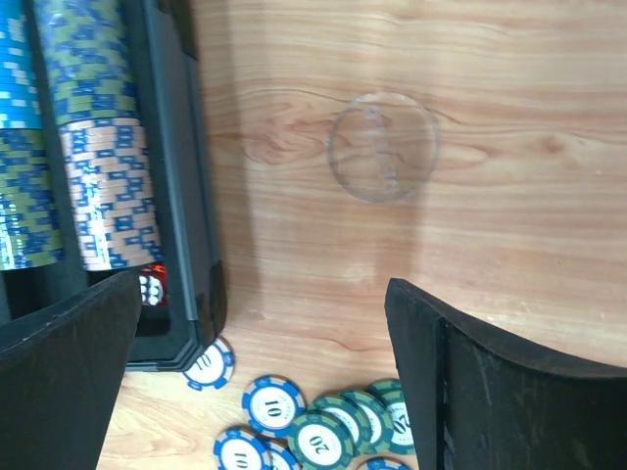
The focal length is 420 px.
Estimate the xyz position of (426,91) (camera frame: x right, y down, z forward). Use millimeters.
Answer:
(58, -74, 222)

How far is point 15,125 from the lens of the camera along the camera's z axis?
0.601 ft

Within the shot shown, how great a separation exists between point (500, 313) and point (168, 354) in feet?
0.579

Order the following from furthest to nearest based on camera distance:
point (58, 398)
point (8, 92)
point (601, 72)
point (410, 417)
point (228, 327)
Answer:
1. point (228, 327)
2. point (601, 72)
3. point (8, 92)
4. point (410, 417)
5. point (58, 398)

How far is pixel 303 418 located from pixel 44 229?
176 millimetres

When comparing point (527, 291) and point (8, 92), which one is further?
point (527, 291)

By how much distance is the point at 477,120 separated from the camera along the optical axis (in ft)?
0.727

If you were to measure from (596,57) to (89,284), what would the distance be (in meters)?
0.272

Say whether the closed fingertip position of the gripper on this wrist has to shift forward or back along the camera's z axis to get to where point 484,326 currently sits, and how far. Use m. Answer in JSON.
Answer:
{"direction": "back", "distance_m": 0.049}

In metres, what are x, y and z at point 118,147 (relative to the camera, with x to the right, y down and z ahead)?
(-0.087, -0.039, 0.179)

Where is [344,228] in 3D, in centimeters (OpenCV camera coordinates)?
(1.7, -0.4, 23.8)

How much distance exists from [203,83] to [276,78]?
0.043 meters

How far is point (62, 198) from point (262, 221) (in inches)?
4.13

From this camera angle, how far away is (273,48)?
0.745 feet

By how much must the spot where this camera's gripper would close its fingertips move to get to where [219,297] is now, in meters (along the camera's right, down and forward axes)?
(-0.033, 0.017, 0.081)

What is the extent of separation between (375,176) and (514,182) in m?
0.070

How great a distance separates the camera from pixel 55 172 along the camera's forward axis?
0.195 meters

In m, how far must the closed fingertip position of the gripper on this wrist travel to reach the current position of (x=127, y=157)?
0.090

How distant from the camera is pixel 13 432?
2.94 inches

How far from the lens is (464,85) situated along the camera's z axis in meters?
0.220

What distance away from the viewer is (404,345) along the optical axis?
12.8 centimetres

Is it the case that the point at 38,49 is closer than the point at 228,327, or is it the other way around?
the point at 38,49

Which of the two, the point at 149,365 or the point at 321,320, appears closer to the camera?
the point at 149,365

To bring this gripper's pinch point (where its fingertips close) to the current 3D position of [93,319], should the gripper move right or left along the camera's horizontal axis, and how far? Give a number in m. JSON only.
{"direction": "left", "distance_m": 0.040}

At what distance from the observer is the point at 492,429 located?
0.076m

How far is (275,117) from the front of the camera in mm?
233

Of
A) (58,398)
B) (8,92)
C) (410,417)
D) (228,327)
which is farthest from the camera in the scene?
(228,327)
